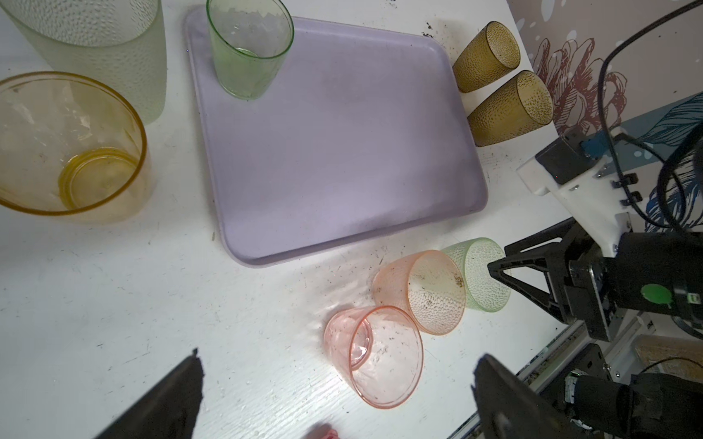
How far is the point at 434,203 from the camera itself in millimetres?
396

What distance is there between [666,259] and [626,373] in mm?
473

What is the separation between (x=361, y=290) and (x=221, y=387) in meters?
0.161

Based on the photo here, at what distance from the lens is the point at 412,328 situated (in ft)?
0.848

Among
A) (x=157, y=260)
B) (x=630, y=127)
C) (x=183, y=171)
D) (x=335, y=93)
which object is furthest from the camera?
(x=630, y=127)

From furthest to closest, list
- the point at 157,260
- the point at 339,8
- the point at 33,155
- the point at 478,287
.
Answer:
the point at 339,8
the point at 478,287
the point at 157,260
the point at 33,155

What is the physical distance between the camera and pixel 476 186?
0.441m

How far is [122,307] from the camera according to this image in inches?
8.72

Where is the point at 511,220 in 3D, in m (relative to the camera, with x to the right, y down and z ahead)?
(0.258, 0.001, 0.468)

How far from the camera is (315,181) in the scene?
1.042ft

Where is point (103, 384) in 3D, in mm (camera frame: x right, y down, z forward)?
(-191, 119, 209)

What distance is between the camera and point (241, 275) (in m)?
0.267

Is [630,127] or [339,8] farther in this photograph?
[630,127]

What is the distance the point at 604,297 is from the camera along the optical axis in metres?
0.227

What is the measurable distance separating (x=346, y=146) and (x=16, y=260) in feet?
1.013

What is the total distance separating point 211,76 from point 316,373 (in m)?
0.308

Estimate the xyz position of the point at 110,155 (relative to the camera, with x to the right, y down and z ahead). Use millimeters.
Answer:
(-211, -52, 231)

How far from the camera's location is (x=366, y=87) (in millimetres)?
378

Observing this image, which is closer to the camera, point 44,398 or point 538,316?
point 44,398

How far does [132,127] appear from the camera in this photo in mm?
185

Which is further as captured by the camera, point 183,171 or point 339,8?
point 339,8

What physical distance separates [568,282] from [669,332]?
0.592m

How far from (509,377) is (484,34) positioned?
446 millimetres
